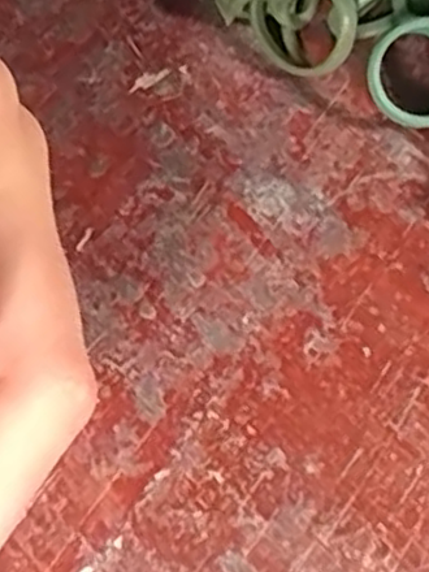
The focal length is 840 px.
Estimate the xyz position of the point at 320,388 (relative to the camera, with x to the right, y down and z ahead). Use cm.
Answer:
(2.1, 2.0, 17.2)

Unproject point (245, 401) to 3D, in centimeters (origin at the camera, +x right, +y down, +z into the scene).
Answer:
(0.6, 2.2, 16.9)

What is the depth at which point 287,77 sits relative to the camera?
197 millimetres

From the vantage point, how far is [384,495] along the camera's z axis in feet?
0.542

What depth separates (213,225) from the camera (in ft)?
0.598

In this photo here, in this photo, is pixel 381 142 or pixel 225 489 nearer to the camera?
pixel 225 489

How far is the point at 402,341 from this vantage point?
0.177 m

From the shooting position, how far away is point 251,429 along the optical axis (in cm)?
16.7

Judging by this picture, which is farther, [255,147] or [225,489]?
[255,147]

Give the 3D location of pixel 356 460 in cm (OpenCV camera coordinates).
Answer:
(2.7, 3.3, 16.7)

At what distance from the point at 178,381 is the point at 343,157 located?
0.064m

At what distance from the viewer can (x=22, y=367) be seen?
117 mm

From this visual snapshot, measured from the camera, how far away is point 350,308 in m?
0.178

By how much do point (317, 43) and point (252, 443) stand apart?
9.8cm

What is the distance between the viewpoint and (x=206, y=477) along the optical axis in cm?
16.3

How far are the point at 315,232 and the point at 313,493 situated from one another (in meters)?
0.054

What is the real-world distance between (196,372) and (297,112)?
6.6cm

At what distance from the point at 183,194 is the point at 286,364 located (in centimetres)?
4.3

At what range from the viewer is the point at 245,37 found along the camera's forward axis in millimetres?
203

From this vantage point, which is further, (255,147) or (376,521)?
(255,147)
